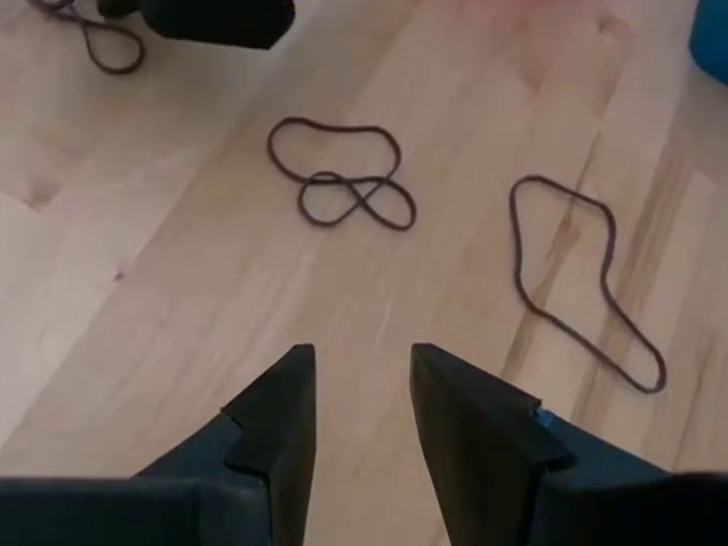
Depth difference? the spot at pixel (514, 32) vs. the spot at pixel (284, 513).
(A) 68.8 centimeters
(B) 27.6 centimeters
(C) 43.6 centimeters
B
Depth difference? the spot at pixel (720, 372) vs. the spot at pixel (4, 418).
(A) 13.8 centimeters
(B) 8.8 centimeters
A
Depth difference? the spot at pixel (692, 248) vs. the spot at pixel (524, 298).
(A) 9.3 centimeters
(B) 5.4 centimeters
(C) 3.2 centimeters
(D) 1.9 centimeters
B
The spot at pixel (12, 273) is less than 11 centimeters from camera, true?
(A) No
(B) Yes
A
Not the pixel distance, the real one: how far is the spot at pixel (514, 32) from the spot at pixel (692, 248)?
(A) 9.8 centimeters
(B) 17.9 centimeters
B
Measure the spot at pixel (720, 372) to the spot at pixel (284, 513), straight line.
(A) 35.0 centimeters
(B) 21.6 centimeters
A
